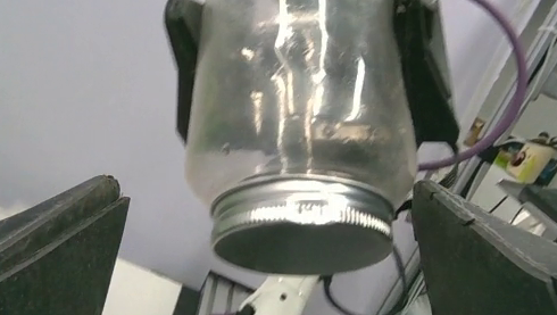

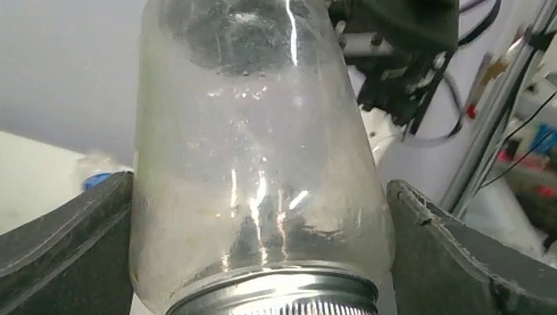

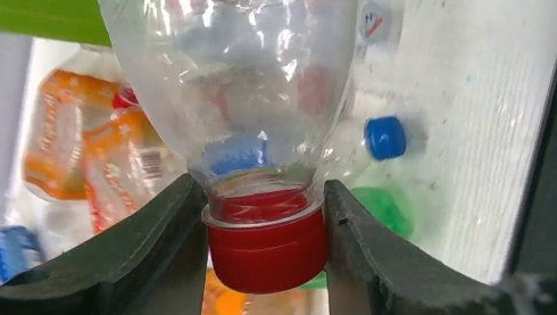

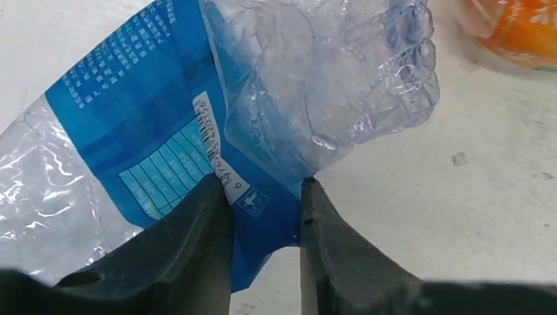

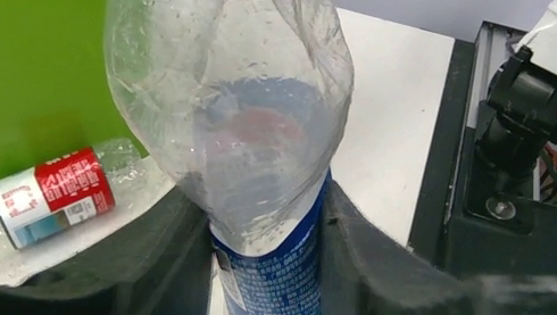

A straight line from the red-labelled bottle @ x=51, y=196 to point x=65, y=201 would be 1.2 cm long.
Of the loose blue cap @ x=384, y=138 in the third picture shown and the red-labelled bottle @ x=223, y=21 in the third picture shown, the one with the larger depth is the loose blue cap.
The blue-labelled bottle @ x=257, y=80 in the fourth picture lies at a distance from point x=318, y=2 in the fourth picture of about 2.7 cm.
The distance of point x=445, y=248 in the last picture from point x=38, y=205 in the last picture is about 37.9 cm.
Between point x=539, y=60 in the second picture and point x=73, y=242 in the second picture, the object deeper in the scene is point x=539, y=60 in the second picture.
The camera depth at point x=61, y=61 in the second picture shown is 82.7 cm.
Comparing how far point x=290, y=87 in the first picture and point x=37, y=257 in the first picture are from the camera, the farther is point x=290, y=87 in the first picture.
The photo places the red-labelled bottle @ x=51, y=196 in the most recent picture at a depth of 42.3 cm.
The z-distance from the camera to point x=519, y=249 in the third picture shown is 32.1 cm.
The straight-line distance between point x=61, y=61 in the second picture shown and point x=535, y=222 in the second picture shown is 125.8 cm.
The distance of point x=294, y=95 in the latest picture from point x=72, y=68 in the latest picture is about 36.8 cm.
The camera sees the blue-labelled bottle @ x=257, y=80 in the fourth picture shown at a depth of 13.0 cm.
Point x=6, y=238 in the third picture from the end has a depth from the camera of 66.8 cm.
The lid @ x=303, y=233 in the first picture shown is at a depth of 12.1 cm.
